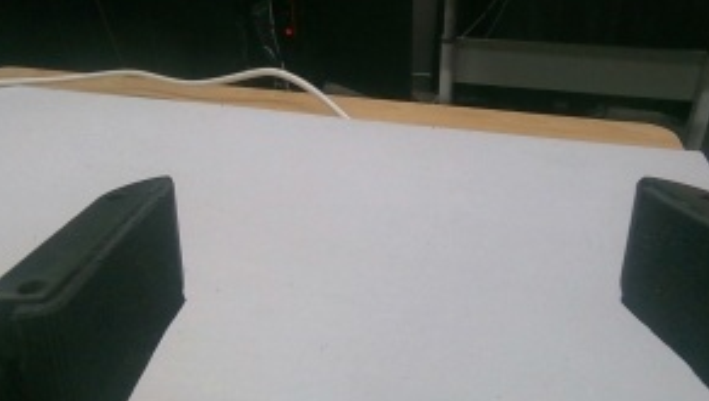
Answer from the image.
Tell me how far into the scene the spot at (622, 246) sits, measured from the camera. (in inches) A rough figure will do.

12 inches.

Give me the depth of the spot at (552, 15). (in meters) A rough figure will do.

2.08 meters.

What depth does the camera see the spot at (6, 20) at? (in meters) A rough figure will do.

1.05 meters.

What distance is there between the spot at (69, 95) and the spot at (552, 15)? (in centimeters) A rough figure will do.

200 centimeters.

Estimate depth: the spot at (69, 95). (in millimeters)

525 millimeters.

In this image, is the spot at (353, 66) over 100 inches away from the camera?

No.

